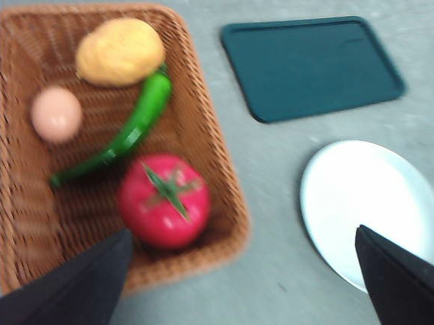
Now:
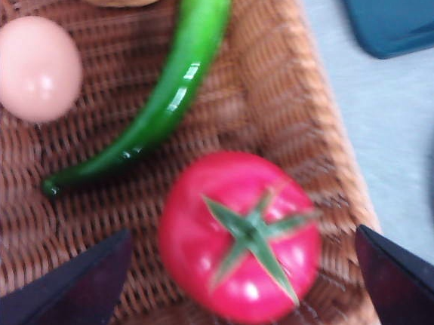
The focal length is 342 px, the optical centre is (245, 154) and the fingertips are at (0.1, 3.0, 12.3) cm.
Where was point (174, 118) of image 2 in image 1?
[133, 144]
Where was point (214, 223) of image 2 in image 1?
[149, 182]
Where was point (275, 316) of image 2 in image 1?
[183, 240]
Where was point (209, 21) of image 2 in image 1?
[157, 94]
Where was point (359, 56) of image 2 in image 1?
[252, 121]
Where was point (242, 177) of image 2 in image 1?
[166, 163]
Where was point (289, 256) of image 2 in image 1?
[189, 205]
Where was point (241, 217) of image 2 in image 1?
[163, 180]
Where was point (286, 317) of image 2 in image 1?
[189, 246]
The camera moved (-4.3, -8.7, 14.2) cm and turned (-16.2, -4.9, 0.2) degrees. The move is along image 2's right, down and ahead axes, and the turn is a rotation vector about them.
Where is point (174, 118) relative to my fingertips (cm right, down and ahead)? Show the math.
Same point in image 1: (133, 144)
Lens distortion: small
Without the rotation = (133, 144) rotated by (16.2, 4.9, -0.2) degrees = (160, 46)
Disparity in y = 46 - 118 = -72 px
Pixels from centre = 46 - 154 = -108 px
Depth = (focal length · move down - pixels from centre · move ahead) / disparity = (342 · (-8.7) - (-108) · 14.2) / (-72) = (-2975.4 - (-1533.6)) / (-72) = -1441.8 / (-72) = 20.0 cm
Right of the camera = (x - centre x) · depth / focal length = (174 - 245) · 20.0 / 342 = -4.2 cm
Down from the camera = (y - centre y) · depth / focal length = (118 - 154) · 20.0 / 342 = -2.1 cm
From the fingertips = (right, down, depth) - fingertips = (-4.2, -2.1, 20.0) - (0.1, 3.0, 12.3) = (-4.3, -5.1, 7.7) cm
Between the fingers? no
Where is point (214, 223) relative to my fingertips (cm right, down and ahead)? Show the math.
Same point in image 1: (149, 182)
Lens distortion: small
Without the rotation = (149, 182) rotated by (16.2, 4.9, -0.2) degrees = (179, 85)
Disparity in y = 85 - 223 = -138 px
Pixels from centre = 85 - 154 = -69 px
Depth = (focal length · move down - pixels from centre · move ahead) / disparity = (342 · (-8.7) - (-69) · 14.2) / (-138) = (-2975.4 - (-979.8)) / (-138) = -1995.6 / (-138) = 14.5 cm
Right of the camera = (x - centre x) · depth / focal length = (214 - 245) · 14.5 / 342 = -1.3 cm
Down from the camera = (y - centre y) · depth / focal length = (223 - 154) · 14.5 / 342 = 2.9 cm
From the fingertips = (right, down, depth) - fingertips = (-1.3, 2.9, 14.5) - (0.1, 3.0, 12.3) = (-1.4, -0.1, 2.2) cm
Between the fingers? no
